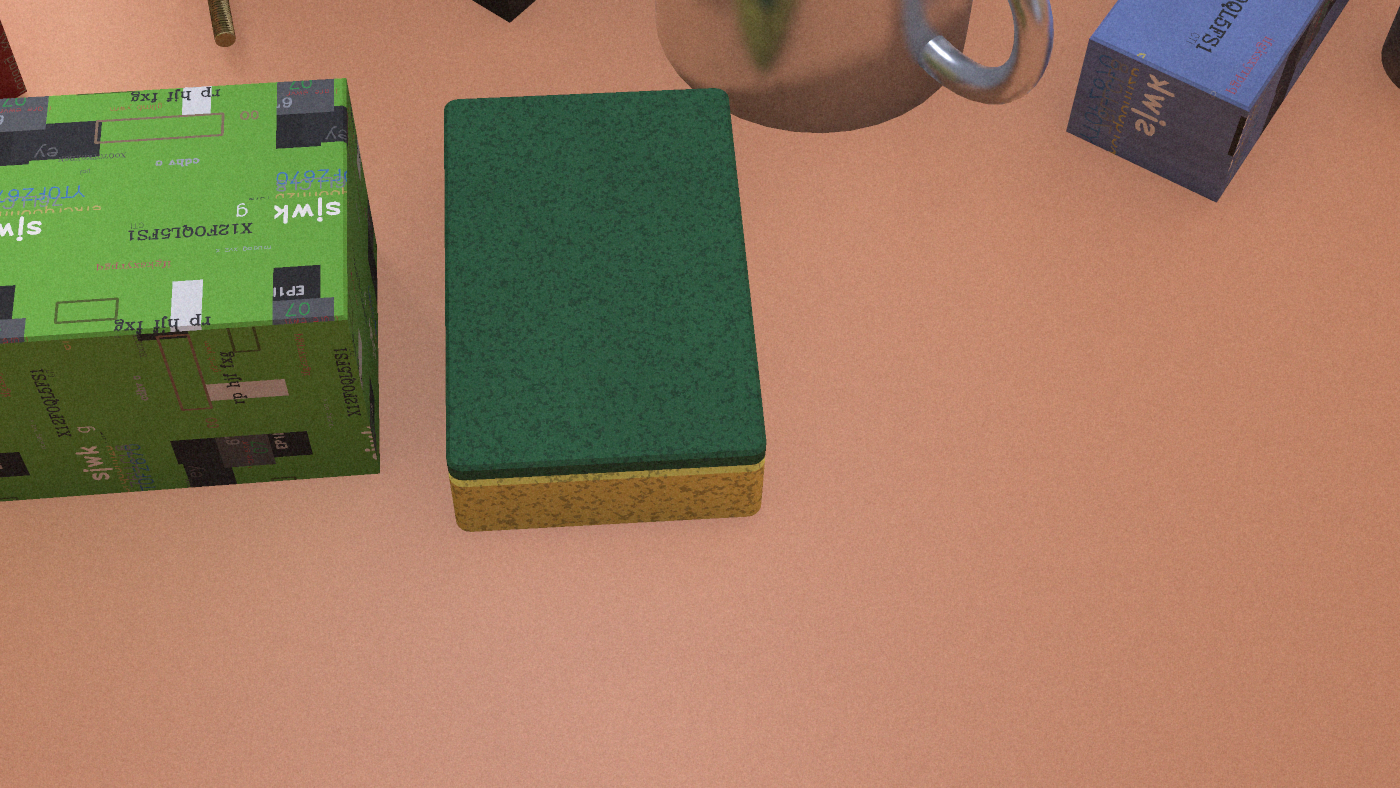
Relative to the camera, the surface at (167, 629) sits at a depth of 19 in.
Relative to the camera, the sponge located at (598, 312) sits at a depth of 19 in.
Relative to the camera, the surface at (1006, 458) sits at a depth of 20 in.
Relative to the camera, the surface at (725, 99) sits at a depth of 21 in.
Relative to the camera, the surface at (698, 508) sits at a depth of 19 in.
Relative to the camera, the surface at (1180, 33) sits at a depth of 21 in.
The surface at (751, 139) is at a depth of 22 in.
